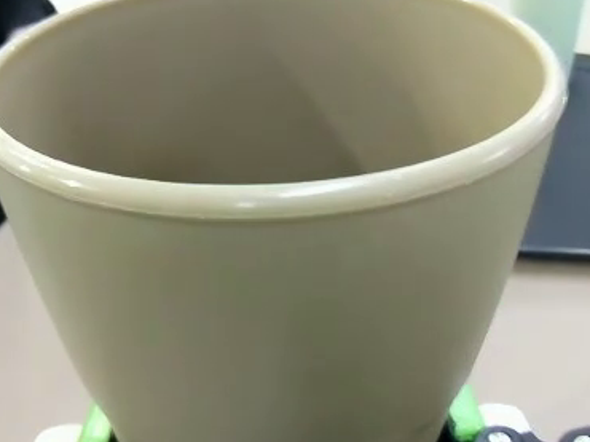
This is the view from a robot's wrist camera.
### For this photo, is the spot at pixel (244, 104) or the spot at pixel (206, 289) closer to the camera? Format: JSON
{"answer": "spot at pixel (206, 289)"}

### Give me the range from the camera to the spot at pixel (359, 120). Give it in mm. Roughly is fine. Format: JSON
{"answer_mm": 118}

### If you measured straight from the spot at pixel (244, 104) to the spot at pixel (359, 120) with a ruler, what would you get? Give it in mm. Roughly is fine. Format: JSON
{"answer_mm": 24}

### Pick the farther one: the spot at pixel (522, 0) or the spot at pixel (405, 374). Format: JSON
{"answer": "spot at pixel (522, 0)"}

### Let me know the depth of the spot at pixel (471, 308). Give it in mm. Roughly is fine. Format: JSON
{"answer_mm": 72}

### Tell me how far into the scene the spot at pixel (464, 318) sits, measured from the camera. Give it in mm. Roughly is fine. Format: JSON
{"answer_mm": 72}

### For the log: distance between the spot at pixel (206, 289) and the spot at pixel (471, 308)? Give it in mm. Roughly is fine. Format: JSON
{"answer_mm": 35}

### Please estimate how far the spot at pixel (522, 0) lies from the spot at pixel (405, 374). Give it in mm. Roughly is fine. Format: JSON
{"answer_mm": 506}

